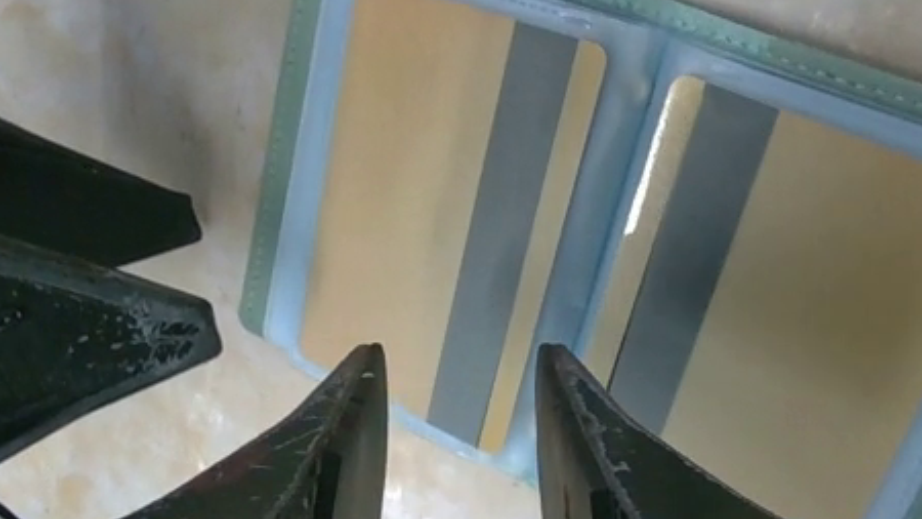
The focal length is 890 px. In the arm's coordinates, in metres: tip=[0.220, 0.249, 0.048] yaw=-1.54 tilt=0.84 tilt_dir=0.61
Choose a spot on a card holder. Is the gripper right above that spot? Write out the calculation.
Card holder: at (820, 249)
Going straight down, the gripper lands at: (536, 324)
Offset right in the picture ≈ 0.052 m
Offset up in the picture ≈ 0.021 m
Picture right, in the arm's axes = (cos(yaw), sin(yaw)) = (cos(-1.54), sin(-1.54)) = (0.031, -1.000)
Picture up, in the arm's axes = (-sin(yaw), cos(yaw)) = (1.000, 0.031)
Move = offset right × picture right + offset up × picture up = 0.052 × (0.031, -1.000) + 0.021 × (1.000, 0.031) = (0.023, -0.051) m
Goal = tip + move = (0.220, 0.249) + (0.023, -0.051) = (0.243, 0.198) m
Length of the move = √(0.023² + (-0.051)²) = 0.056 m
Lined up (within 0.02 m)? 0.056 ≥ 0.02, so no
